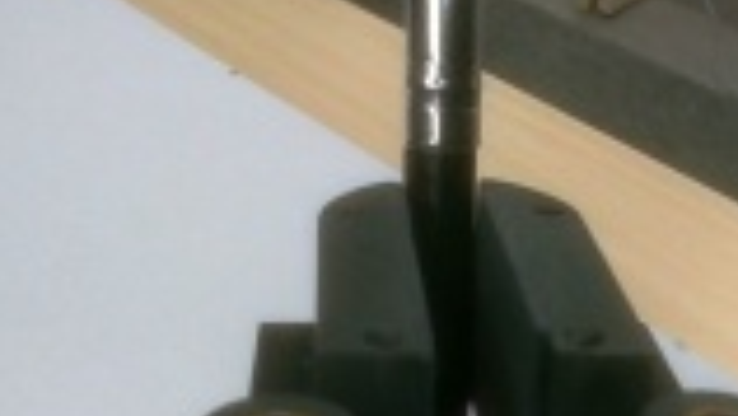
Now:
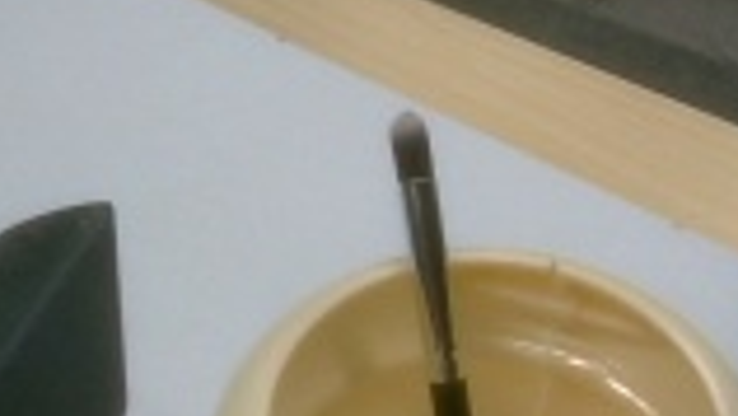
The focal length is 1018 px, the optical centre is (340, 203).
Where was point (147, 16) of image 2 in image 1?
[83, 33]
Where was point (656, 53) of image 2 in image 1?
[657, 82]
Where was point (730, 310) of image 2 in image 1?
out of view
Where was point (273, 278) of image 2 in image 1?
[185, 380]
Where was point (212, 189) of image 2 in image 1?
[128, 256]
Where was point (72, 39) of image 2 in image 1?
out of view
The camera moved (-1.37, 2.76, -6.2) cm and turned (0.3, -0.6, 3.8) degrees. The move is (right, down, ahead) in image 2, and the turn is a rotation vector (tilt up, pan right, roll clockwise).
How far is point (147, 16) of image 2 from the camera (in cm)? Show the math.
Same point in image 1: (83, 33)
Lens distortion: small
Without the rotation = (83, 33) rotated by (-0.3, 0.6, -3.8) degrees = (84, 56)
Shift in x = 84 − 147 = -63 px
Pixels from centre = 84 − 340 = -256 px
Depth = (focal length × move right − pixels from centre × move ahead) / shift = (1018 × (-1.37) − (-256) × (-6.2)) / (-63) = (-1394.66 − 1587.2) / (-63) = -2981.86 / (-63) = 47.3 cm
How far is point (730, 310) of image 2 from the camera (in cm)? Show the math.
Same point in image 1: out of view, so can't triangulate
Depth ≈ 32.2 cm
